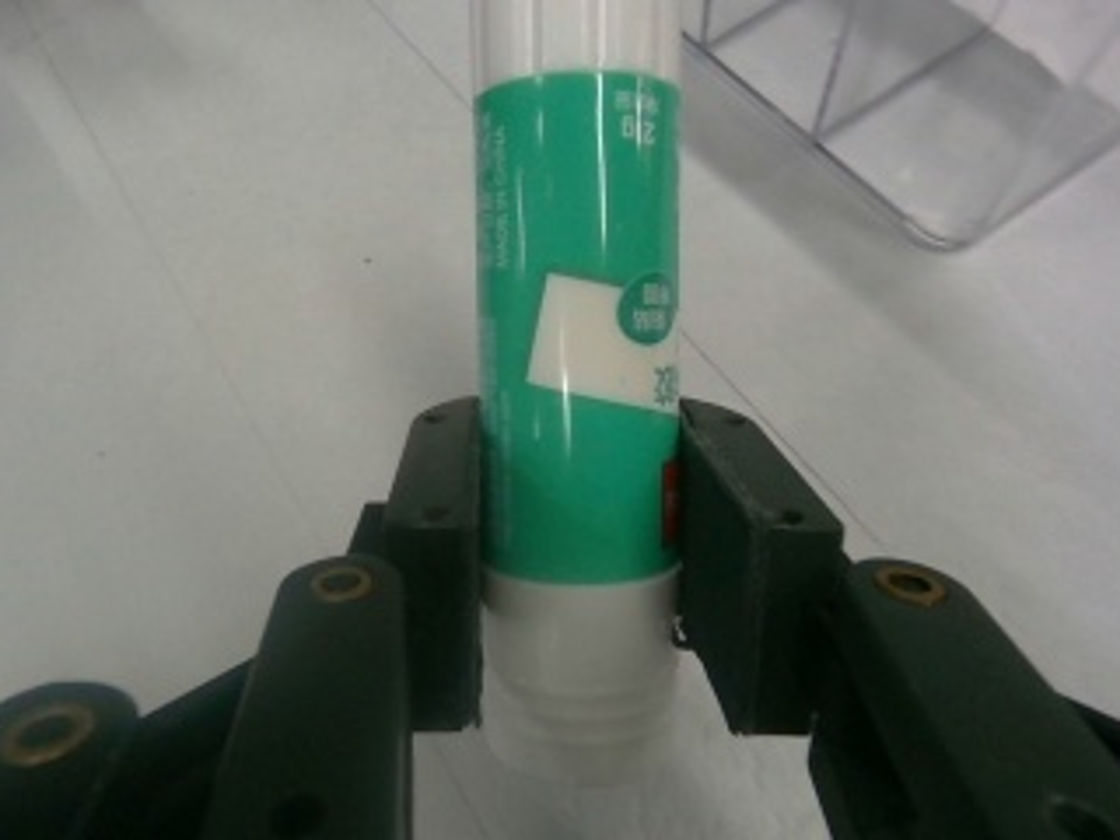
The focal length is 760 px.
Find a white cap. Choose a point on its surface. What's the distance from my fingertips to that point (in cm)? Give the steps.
Where the fingertips would meet: at (570, 463), depth ≈ 11.2 cm
White cap: at (579, 656), depth ≈ 8.8 cm
Forward = object depth − fingertip depth = 8.8 − 11.2 = -2.4 cm
Right of the fingertips ≈ -0.1 cm
Down from the fingertips ≈ 2.1 cm
Total distance = √(forward² + right² + down²) = √((-2.4)² + (-0.1)² + 2.1²) = 3.2 cm
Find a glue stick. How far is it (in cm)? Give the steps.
Location: (575, 57)
Edge pixels: (484, 392), (677, 392)
Apparent size = 677 − 484 = 193 px
Real size ≈ 2.3 cm
Depth = focal length × real size ÷ apparent size = 760 × 2.3 ÷ 193 = 9.1 cm
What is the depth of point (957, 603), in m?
0.068
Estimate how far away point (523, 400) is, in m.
0.088
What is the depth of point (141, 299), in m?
0.197
